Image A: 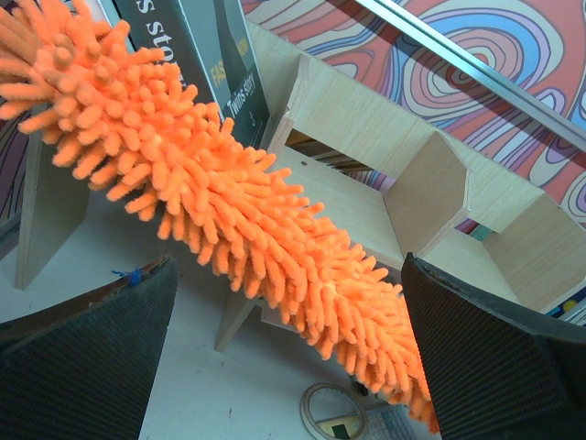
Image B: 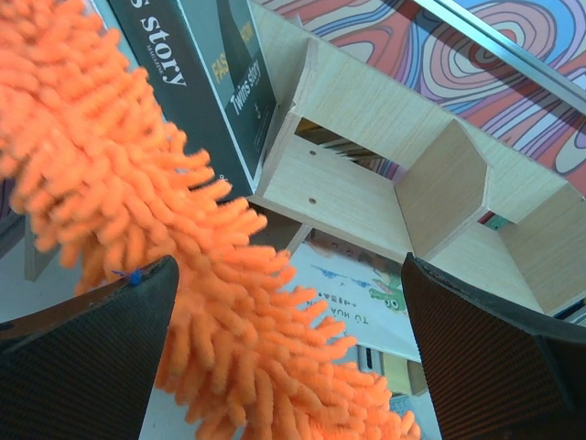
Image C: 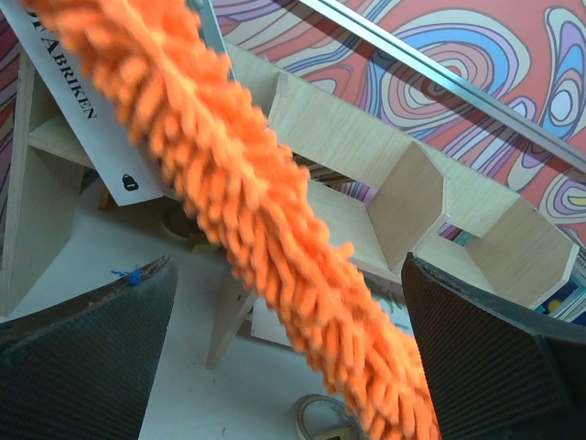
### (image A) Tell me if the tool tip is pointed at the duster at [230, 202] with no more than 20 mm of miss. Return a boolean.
false

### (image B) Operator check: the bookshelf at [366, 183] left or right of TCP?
Right, that's it.

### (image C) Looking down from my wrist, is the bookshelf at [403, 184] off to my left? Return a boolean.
false

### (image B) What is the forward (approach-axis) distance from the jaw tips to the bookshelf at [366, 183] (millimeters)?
Close to 238 mm.

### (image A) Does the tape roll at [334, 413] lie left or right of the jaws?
Right, no doubt.

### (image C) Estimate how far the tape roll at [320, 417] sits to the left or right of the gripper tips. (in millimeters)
Approximately 41 mm to the right.

